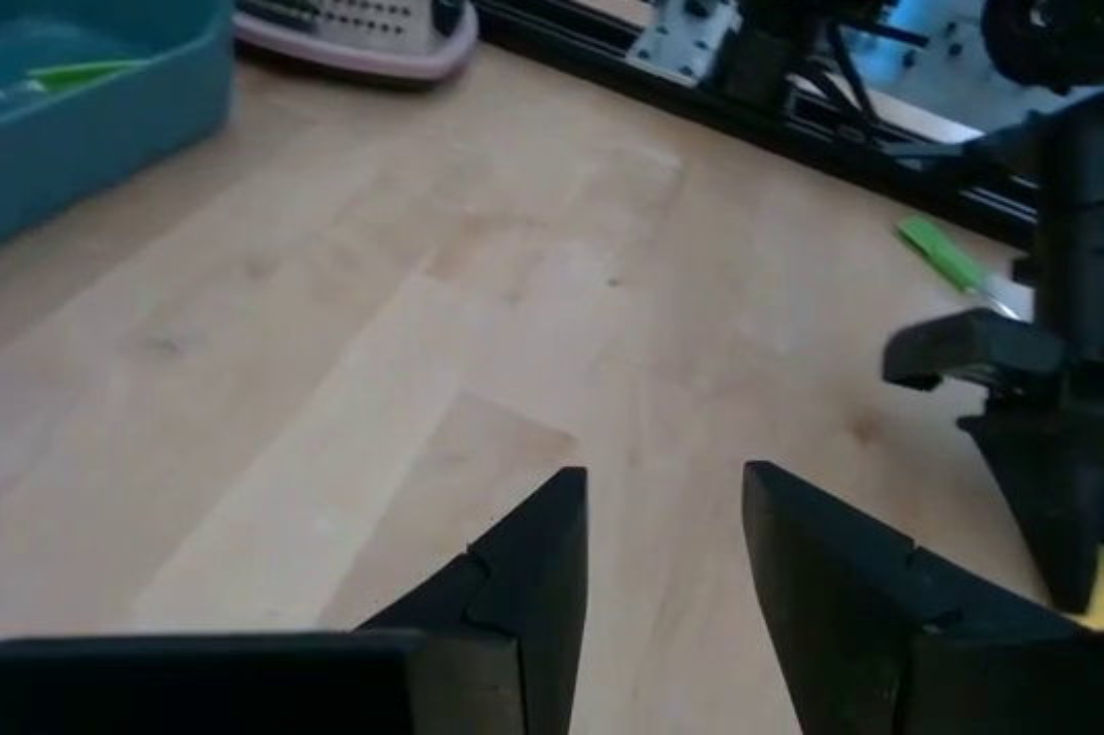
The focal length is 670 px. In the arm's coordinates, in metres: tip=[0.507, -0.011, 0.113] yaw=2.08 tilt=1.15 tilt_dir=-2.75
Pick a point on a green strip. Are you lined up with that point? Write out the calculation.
Green strip: pixel (946, 254)
Going straight down, the gripper lands at: (528, 714)
Gap right in the picture ~ 0.229 m
Gap up in the picture ~ 0.269 m
Picture right, in the arm's axes = (cos(yaw), sin(yaw)) = (cos(2.08), sin(2.08)) = (-0.487, 0.873)
Picture up, in the arm's axes = (-sin(yaw), cos(yaw)) = (-0.873, -0.487)
Move = gap right * picture right + gap up * picture up = 0.229 * (-0.487, 0.873) + 0.269 * (-0.873, -0.487) = (-0.346, 0.069) m
New position = tip + move = (0.507, -0.011) + (-0.346, 0.069) = (0.161, 0.058) m
Length of the move = sqrt((-0.346)**2 + 0.069**2) = 0.353 m
Lined up (within 0.02 m)? 0.353 >= 0.02, so no
